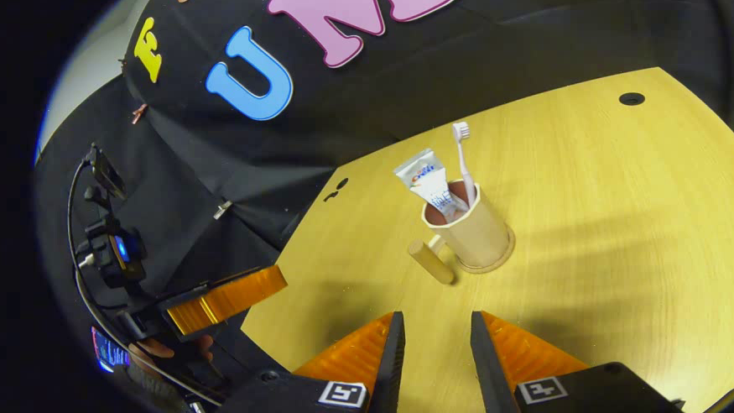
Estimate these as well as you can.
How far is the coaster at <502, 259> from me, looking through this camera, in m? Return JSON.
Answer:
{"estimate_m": 0.289}
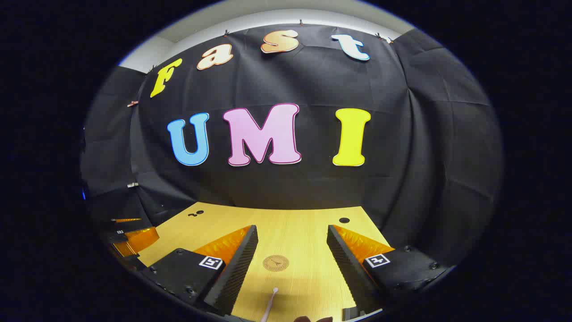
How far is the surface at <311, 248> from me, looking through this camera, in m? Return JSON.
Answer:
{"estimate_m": 0.428}
